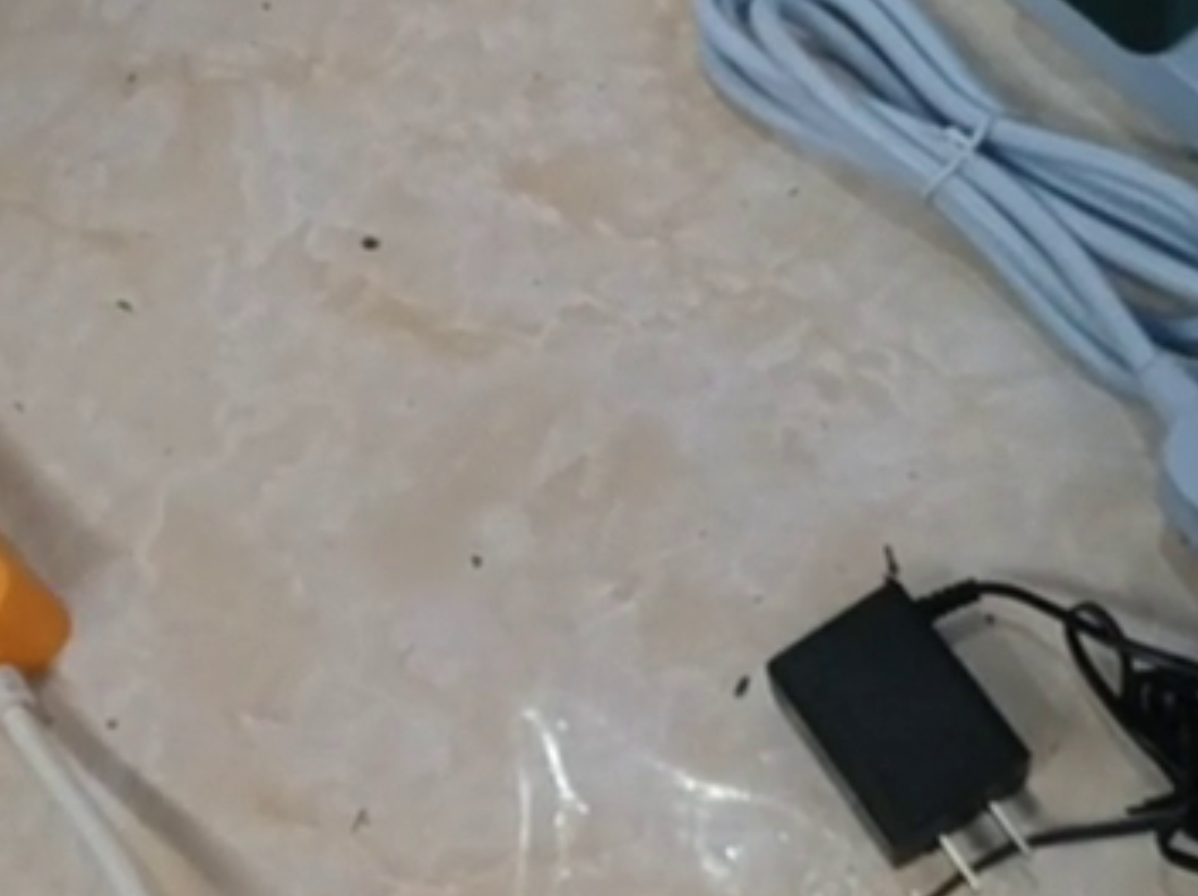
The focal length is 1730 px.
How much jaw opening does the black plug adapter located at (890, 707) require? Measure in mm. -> The black plug adapter located at (890, 707) is approximately 35 mm in width.
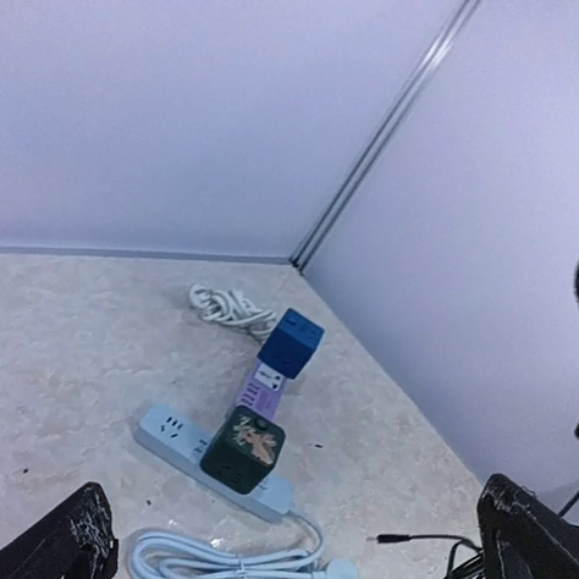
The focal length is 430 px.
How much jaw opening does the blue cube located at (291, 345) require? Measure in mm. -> The blue cube located at (291, 345) is approximately 57 mm in width.
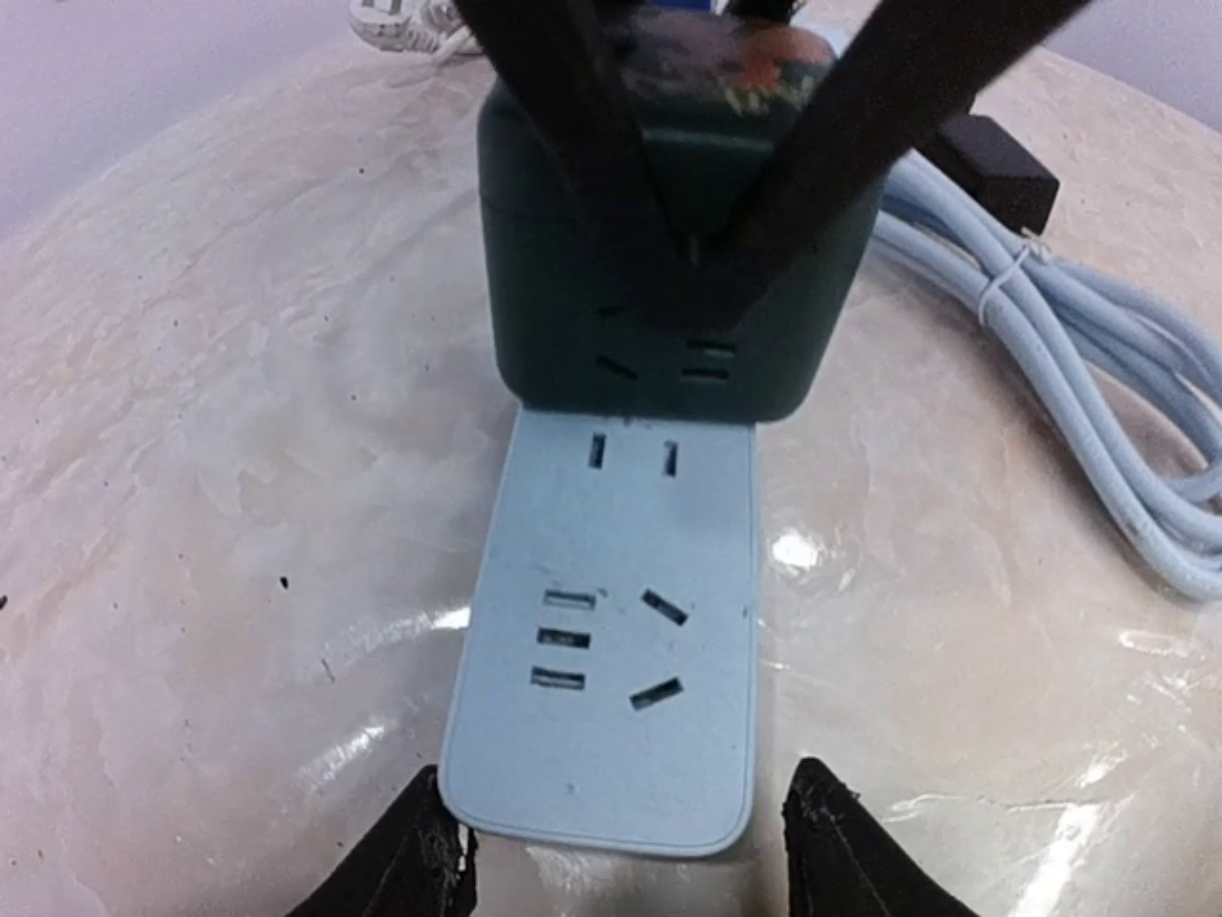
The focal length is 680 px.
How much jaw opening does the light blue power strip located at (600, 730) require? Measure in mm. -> The light blue power strip located at (600, 730) is approximately 40 mm in width.
